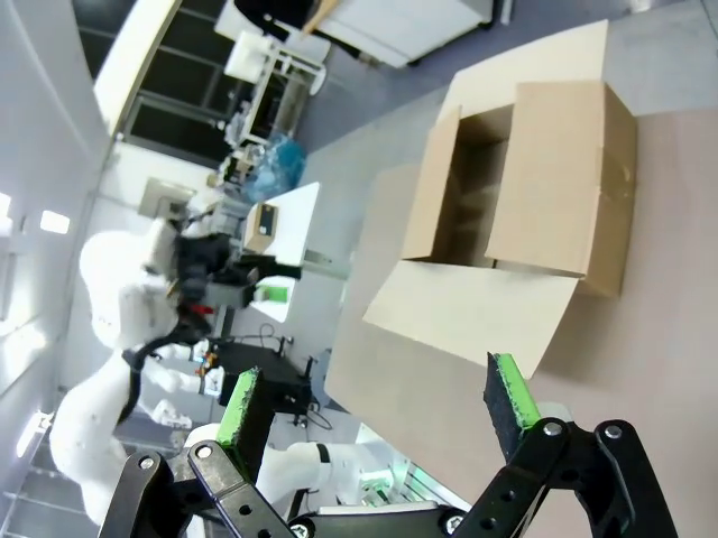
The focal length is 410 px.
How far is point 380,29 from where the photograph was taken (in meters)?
2.284

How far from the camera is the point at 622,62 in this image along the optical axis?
1.245 metres

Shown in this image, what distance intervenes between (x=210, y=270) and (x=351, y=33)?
2445 millimetres

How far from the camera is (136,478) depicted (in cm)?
8.3

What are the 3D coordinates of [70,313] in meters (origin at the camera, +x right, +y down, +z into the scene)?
(-3.533, 0.433, 4.088)

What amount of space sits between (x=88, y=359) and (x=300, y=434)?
3232mm

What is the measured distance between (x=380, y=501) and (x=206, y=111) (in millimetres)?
5157

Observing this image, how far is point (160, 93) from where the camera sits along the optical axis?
174.91 inches

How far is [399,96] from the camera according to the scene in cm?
276.7

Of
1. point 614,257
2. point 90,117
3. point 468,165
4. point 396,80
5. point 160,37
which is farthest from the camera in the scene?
point 160,37

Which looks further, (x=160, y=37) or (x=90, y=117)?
(x=160, y=37)

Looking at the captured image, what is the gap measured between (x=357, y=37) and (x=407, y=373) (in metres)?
2.420

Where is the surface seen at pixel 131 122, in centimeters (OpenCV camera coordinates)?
(-289.5, -197.0, 436.1)

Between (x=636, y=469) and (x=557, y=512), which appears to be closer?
(x=636, y=469)

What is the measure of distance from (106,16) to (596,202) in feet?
19.337

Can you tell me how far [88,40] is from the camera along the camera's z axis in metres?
3.722

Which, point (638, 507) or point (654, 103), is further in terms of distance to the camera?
point (654, 103)

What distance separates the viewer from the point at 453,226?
0.716 metres

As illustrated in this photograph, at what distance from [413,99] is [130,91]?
3.826 meters

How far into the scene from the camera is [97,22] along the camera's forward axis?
3.717 meters

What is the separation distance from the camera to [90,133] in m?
3.547

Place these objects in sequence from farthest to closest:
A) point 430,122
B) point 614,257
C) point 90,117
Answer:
point 90,117 > point 430,122 > point 614,257

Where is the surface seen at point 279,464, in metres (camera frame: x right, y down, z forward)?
(-0.162, 0.378, 0.756)
